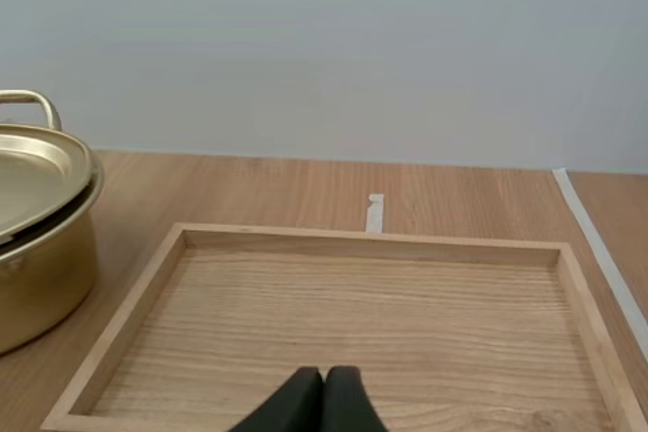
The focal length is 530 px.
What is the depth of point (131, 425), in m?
0.222
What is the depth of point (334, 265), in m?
0.340
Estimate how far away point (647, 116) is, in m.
0.444
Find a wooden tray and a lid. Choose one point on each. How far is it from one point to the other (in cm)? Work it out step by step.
Wooden tray: pixel (479, 341), depth: about 28.9 cm
Lid: pixel (11, 173), depth: about 29.2 cm
Offset across the image: about 27.6 cm
Depth offset = 29.2 - 28.9 = 0.3 cm
Distance = sqrt(offset across the image^2 + depth offset^2) = sqrt(27.6^2 + 0.3^2) = 27.6 cm
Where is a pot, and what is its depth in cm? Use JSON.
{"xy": [15, 284], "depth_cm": 25.8}
